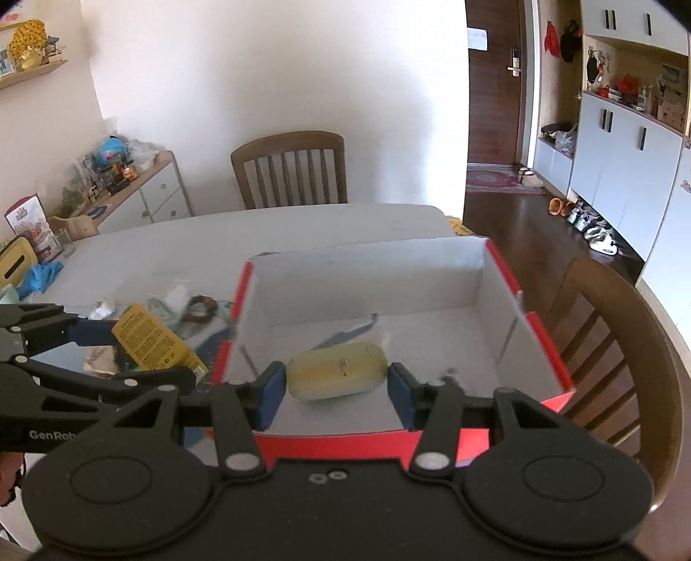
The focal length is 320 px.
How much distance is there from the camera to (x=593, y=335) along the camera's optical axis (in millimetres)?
1130

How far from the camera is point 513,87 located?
2.102 metres

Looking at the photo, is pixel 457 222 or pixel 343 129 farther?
pixel 457 222

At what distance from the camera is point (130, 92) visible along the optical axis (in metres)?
0.984

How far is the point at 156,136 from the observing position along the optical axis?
1.149m

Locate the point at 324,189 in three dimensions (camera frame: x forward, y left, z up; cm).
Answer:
(125.6, 6.1, 42.7)

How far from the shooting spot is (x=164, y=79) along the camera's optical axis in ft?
3.184

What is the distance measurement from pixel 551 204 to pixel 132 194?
2.606 meters

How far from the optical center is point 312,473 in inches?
2.07

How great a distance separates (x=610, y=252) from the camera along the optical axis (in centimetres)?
151.2

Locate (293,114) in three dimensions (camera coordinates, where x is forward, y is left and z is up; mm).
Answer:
(1114, 180, 711)

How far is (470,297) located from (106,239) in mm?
902

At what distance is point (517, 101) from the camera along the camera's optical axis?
219.0 cm

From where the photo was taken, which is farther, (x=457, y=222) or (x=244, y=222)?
(x=457, y=222)

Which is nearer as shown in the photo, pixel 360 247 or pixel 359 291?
pixel 360 247

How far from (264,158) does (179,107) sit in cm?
46.6

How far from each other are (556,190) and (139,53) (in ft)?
9.554
